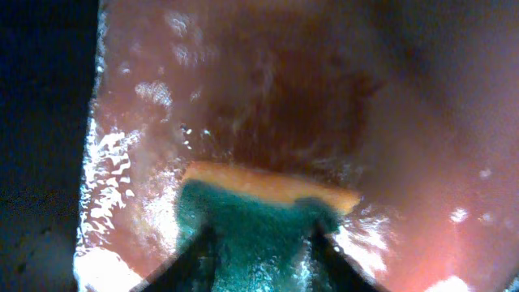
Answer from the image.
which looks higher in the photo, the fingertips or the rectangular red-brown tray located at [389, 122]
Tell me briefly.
The rectangular red-brown tray located at [389, 122] is higher in the photo.
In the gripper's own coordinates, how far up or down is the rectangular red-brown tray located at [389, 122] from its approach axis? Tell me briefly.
About 42 millimetres up.
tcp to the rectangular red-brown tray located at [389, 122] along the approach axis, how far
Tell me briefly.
Close to 8 millimetres.
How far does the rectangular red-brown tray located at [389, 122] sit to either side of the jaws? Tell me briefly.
Just about 42 millimetres to the right.
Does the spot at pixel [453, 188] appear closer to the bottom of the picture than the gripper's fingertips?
No.
